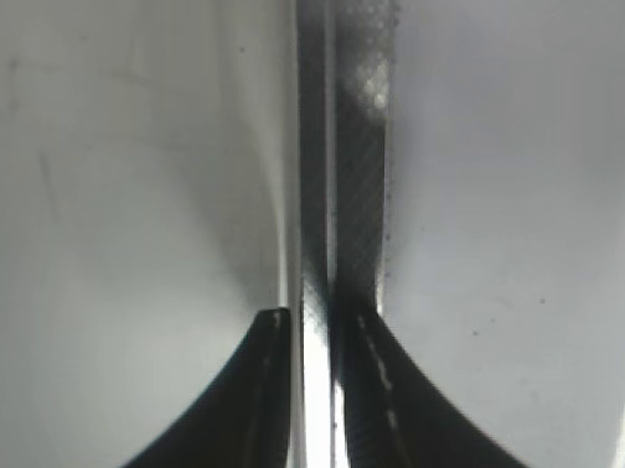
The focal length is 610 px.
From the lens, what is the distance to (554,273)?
0.354 ft

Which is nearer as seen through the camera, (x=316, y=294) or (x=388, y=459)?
(x=388, y=459)

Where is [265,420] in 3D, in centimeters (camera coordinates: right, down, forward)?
(-0.6, 2.5, 8.3)

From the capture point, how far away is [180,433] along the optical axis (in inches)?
3.07

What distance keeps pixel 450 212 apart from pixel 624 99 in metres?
0.032

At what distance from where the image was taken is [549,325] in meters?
0.112

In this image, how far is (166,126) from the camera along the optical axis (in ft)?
0.316

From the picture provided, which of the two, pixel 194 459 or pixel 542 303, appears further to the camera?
pixel 542 303

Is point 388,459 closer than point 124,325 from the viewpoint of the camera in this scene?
Yes

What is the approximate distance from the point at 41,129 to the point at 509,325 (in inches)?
3.53

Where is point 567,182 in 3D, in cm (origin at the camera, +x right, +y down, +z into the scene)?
(4.2, -0.9, 10.1)

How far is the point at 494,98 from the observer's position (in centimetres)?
9.5

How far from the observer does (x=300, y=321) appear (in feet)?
0.365

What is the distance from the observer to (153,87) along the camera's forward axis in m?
0.094

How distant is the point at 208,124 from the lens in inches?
3.80

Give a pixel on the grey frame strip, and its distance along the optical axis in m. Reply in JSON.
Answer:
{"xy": [347, 103], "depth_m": 0.097}
